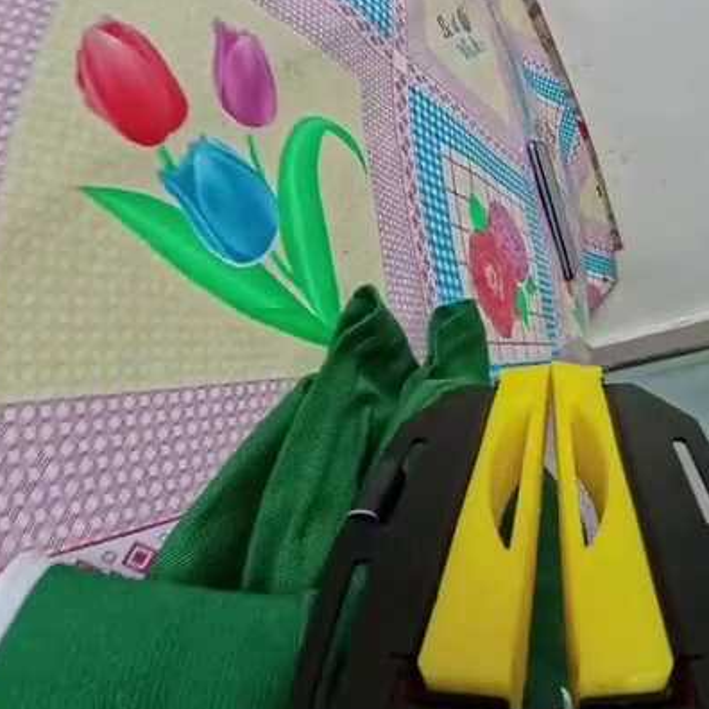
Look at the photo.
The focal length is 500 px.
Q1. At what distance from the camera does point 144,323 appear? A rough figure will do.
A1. 18 cm.

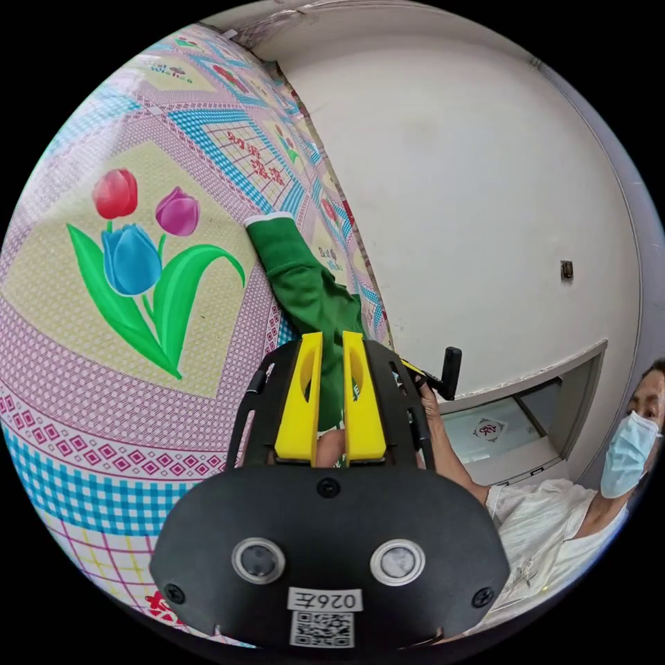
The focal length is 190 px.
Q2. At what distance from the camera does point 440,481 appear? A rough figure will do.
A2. 5 cm.

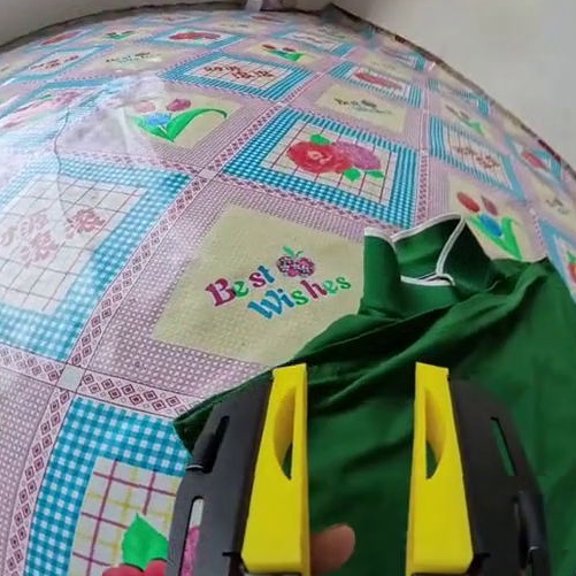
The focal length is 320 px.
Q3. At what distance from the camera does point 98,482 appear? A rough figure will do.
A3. 24 cm.

